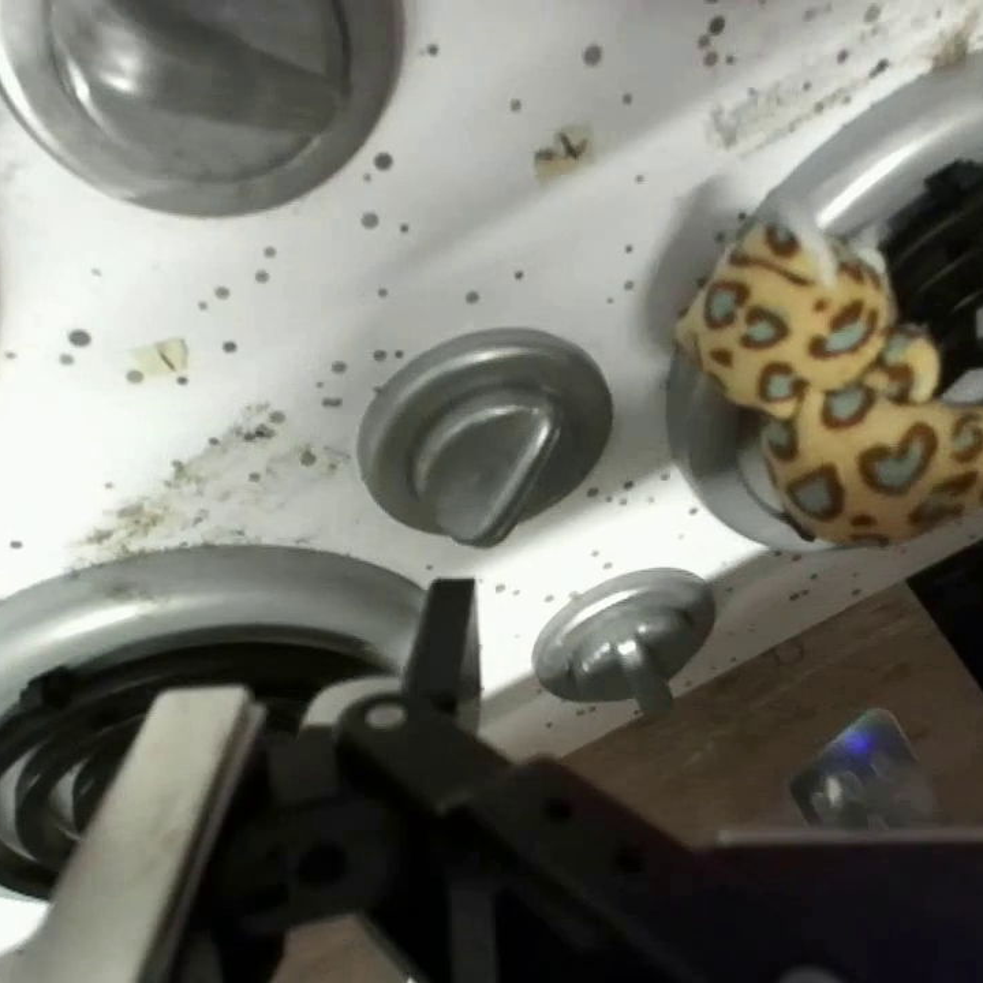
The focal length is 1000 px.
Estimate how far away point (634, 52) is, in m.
0.159
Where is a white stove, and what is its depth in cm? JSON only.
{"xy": [512, 175], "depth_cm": 16.8}
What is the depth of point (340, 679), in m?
0.227
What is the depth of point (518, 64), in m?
0.155
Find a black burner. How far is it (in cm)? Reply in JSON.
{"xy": [968, 257], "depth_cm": 18.9}
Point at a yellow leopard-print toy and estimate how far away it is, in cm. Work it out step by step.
Location: (889, 459)
Opposite edges: (715, 268), (960, 515)
Apparent span = √((960 − 715)² + (515 − 268)²) = 348 px
Real span ≈ 5.9 cm
Distance from the camera = focal length × real span / apparent span = 1000 × 5.9 / 348 = 17.0 cm
